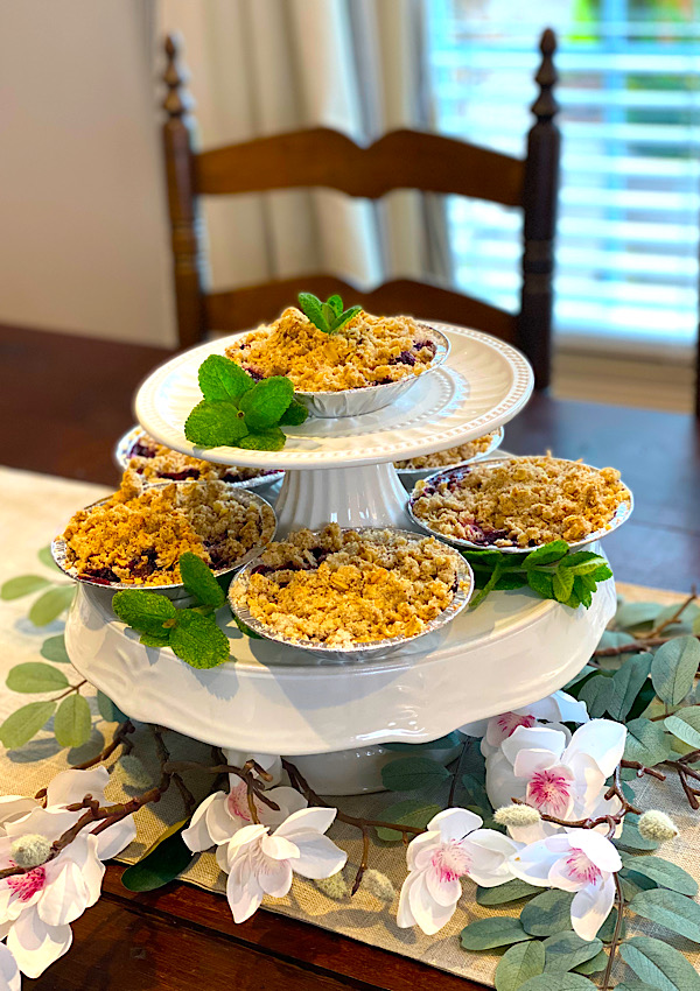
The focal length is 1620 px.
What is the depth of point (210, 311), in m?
1.82
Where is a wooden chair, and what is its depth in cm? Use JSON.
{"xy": [366, 181], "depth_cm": 166.7}
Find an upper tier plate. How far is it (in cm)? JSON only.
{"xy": [366, 436], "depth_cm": 90.7}
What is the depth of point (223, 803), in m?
0.92
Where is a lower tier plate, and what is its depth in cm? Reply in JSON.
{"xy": [350, 691], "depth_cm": 89.1}
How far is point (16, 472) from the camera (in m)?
1.48
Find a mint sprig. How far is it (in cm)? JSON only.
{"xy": [540, 573], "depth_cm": 94.2}
